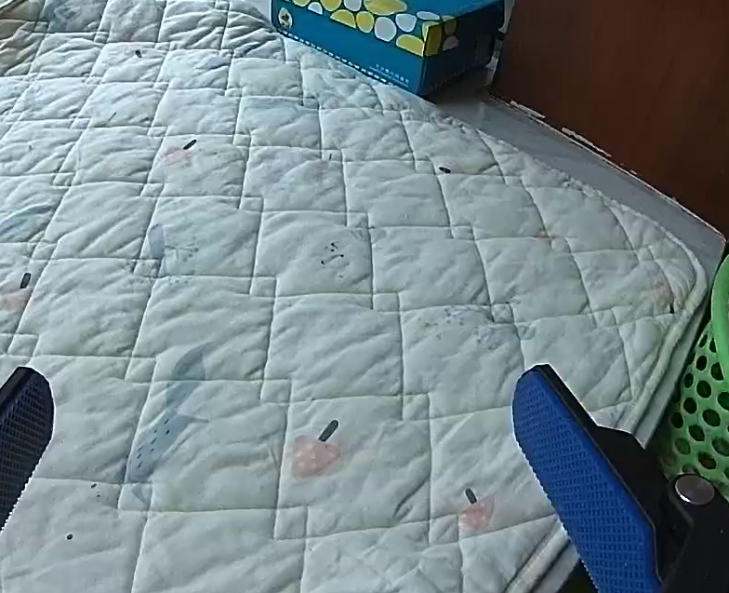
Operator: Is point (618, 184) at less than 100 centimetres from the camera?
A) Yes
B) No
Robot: A)
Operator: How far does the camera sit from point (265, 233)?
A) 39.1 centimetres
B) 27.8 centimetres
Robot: A)
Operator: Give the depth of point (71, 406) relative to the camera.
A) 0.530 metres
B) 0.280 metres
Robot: B)
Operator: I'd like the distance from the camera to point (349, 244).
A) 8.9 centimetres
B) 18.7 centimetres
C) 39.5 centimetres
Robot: C)
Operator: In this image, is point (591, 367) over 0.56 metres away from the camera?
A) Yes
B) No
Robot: B)
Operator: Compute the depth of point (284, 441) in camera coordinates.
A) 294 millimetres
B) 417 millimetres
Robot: A)
